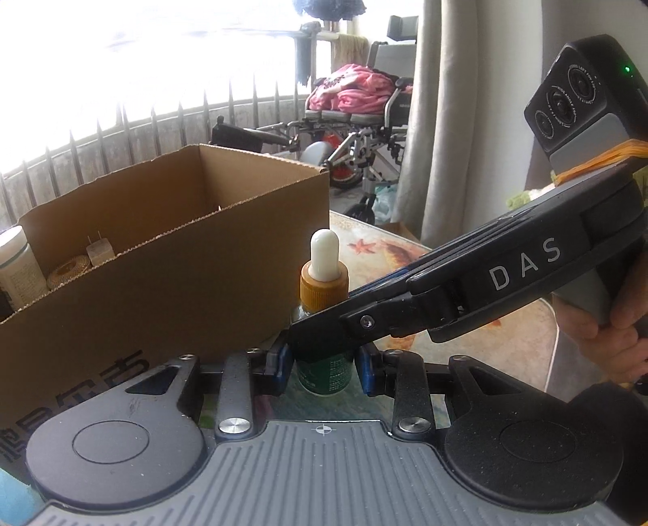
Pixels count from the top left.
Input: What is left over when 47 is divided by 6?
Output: The remainder is 5, since 6 times 7 is 42.
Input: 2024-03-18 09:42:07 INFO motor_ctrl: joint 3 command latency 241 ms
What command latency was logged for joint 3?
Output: 241 ms
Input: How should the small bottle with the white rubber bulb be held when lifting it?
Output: Upright, without squeezing the bulb
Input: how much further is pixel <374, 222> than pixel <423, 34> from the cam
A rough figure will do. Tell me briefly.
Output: Roughly 46 cm.
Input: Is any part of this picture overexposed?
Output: Yes, the bright area beyond the railing at the upper left is washed out to white.
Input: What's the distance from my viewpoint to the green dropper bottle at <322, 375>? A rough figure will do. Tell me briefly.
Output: 13 cm, roughly.
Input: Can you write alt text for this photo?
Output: A black gripper closes around a dropper bottle beside an open cardboard box, with a wheelchair by a railing in the background.
